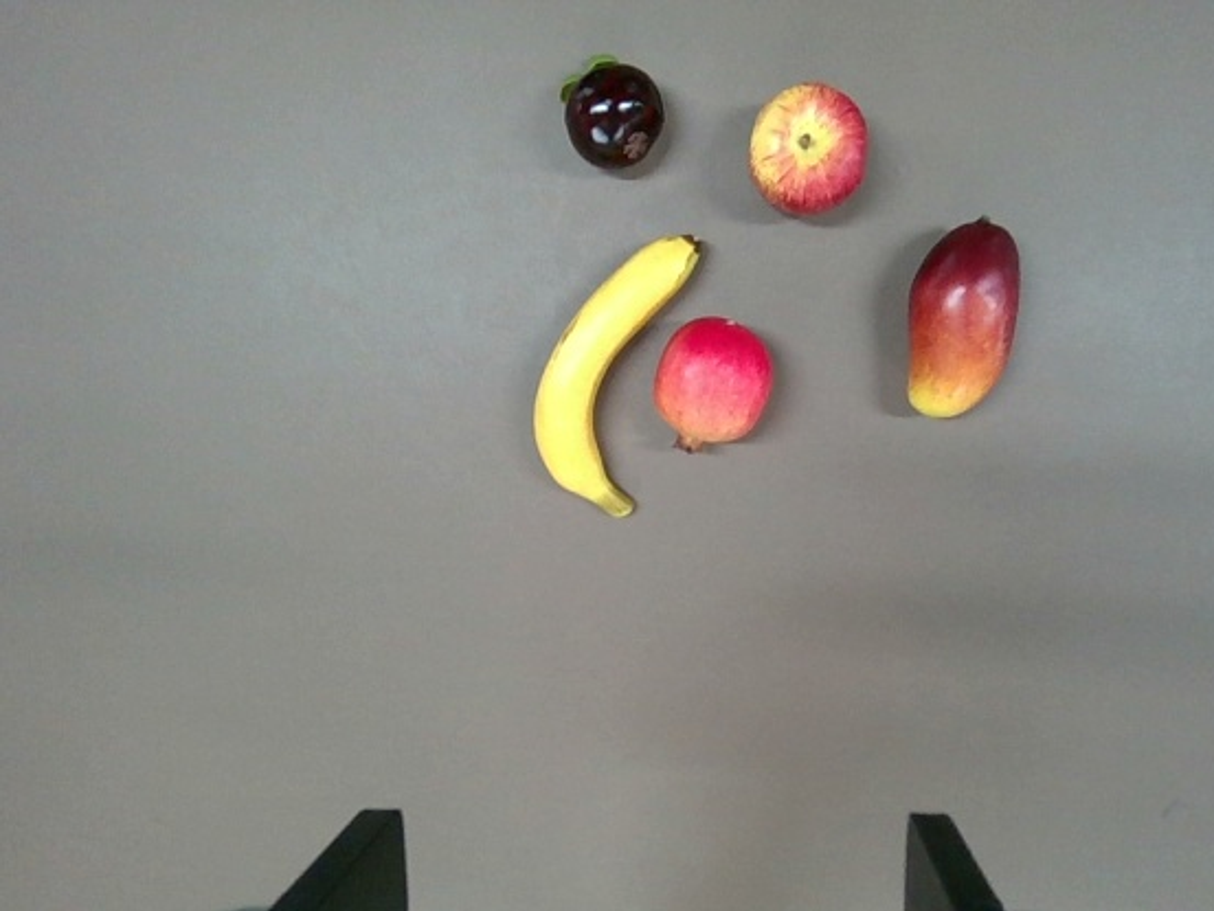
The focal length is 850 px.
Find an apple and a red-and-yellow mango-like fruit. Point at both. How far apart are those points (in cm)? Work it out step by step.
Apple: pixel (813, 130), depth ≈ 48.3 cm
Red-and-yellow mango-like fruit: pixel (962, 301), depth ≈ 51.2 cm
Gap in the image plane ≈ 13.0 cm
Depth gap = 51.2 - 48.3 = 2.9 cm
Total distance = √(gap in the image plane² + depth gap²) = √(13.0² + 2.9²) = 13.3 cm
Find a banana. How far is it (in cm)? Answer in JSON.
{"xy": [655, 273], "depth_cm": 53.9}
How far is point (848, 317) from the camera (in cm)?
57.4
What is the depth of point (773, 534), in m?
0.608
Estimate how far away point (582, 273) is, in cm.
57.4
